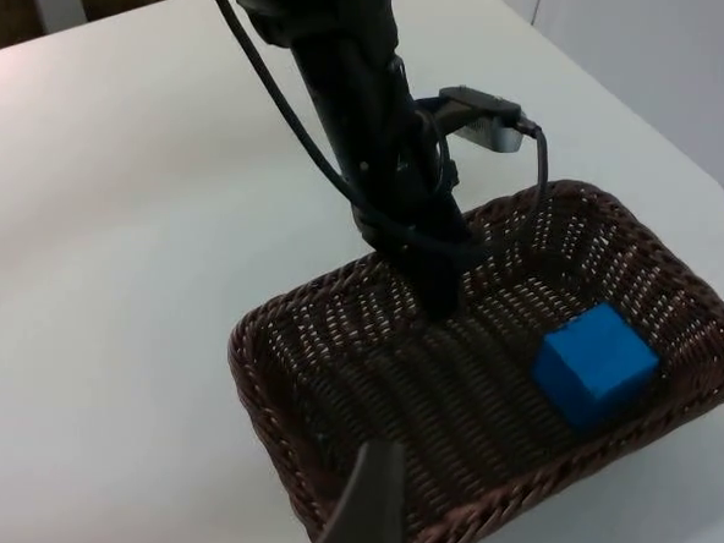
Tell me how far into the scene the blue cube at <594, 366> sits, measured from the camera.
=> 0.467 metres
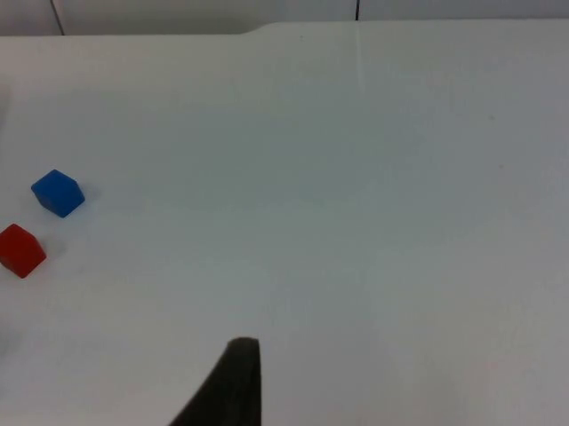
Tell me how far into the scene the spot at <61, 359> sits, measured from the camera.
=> 0.421 metres
